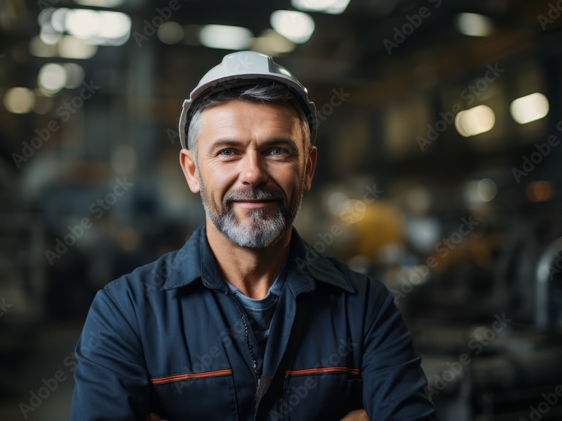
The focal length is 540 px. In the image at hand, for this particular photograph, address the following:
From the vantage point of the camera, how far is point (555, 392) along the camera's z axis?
308 centimetres

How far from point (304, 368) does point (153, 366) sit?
39 cm

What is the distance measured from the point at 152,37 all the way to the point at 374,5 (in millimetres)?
3558

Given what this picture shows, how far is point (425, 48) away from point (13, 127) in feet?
23.5

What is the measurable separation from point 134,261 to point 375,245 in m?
3.86

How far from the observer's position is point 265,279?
5.10 ft

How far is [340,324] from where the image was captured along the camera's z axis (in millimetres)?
1490

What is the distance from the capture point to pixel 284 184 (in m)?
1.45

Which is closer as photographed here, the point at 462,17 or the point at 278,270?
the point at 278,270

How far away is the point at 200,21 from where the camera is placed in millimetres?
8004

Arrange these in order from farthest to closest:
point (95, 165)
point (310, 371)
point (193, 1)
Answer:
point (95, 165), point (193, 1), point (310, 371)

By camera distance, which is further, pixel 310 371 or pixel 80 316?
pixel 80 316

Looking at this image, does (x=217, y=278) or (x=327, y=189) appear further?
(x=327, y=189)

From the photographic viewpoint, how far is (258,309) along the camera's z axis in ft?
4.95

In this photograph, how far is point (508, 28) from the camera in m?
8.34

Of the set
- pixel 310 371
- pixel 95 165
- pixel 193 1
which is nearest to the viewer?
pixel 310 371

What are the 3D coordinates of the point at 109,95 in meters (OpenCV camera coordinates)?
(-2.99, -2.01, 9.25)

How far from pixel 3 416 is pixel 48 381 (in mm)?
708

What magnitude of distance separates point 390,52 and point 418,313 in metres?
5.68

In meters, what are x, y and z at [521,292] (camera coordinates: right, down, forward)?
(2.13, 0.72, 4.88)

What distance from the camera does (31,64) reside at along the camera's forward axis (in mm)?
7709

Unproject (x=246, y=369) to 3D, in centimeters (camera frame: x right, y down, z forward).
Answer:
(-9, 41, 140)

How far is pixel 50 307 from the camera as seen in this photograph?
7888 mm
